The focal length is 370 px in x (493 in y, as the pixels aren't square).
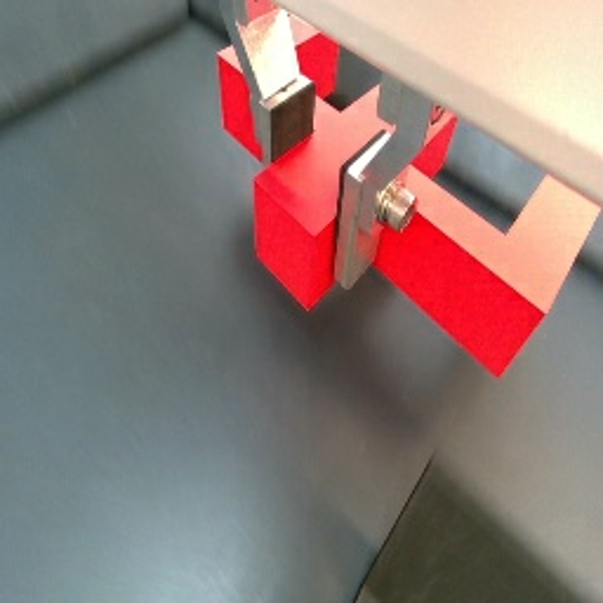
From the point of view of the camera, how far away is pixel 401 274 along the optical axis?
15.4cm

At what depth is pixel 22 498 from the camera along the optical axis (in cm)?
13.1

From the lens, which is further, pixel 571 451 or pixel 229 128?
pixel 229 128

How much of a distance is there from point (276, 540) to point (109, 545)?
0.058 metres

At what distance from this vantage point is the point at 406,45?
0.065 metres

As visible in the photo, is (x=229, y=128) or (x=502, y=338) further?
(x=229, y=128)

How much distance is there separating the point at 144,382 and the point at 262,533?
0.222ft

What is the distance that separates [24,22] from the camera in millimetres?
226

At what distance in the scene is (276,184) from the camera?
0.139m

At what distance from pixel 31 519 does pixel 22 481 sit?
0.040 ft

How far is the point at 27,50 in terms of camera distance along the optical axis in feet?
0.743

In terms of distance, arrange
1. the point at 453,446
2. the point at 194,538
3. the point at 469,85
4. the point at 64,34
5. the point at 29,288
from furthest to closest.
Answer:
1. the point at 64,34
2. the point at 29,288
3. the point at 453,446
4. the point at 194,538
5. the point at 469,85

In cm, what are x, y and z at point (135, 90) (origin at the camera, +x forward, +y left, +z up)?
(25.2, 10.9, 11.0)

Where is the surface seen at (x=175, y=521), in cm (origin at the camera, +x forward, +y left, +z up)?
(13.1, 4.3, -5.9)

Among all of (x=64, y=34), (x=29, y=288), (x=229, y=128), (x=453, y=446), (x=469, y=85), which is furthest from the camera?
(x=64, y=34)

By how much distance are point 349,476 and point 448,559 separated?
44mm

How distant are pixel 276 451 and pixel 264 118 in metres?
0.095

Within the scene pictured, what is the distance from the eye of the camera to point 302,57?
198 mm

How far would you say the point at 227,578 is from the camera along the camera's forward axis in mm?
124

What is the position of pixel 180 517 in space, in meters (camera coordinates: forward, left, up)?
(0.132, 0.041, -0.058)

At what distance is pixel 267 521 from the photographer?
134 millimetres

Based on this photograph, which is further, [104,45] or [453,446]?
[104,45]

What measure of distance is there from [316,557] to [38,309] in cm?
14.6
